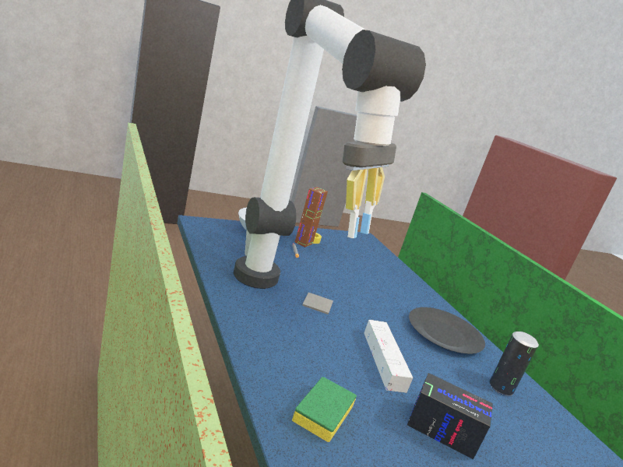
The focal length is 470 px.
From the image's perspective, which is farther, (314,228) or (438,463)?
(314,228)

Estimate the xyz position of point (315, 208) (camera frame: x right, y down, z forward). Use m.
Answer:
(0.013, -0.073, 1.422)

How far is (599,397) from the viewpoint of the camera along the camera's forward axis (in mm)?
1131

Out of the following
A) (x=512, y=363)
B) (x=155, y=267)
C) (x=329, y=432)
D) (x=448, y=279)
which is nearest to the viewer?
(x=155, y=267)

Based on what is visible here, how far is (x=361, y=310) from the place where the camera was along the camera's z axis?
1.191 meters

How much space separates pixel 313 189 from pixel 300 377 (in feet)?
2.191

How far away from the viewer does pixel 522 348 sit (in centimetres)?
96.7

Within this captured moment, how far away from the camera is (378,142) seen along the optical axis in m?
0.745

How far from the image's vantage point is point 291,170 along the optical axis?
3.566ft

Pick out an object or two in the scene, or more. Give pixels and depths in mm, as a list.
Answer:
- tile (318, 303): 1159 mm
- sponge (324, 409): 790 mm
- box (451, 416): 807 mm

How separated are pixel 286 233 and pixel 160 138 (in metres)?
1.736

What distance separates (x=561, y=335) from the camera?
123.1 cm

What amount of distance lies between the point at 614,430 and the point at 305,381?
0.761 meters

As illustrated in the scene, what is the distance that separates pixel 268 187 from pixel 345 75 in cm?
40.8

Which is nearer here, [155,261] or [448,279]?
[155,261]

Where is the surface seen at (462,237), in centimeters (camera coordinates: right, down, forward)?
(50.0, 1.2, 156.9)

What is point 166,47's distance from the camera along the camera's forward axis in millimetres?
2427

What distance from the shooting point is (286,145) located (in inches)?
41.70
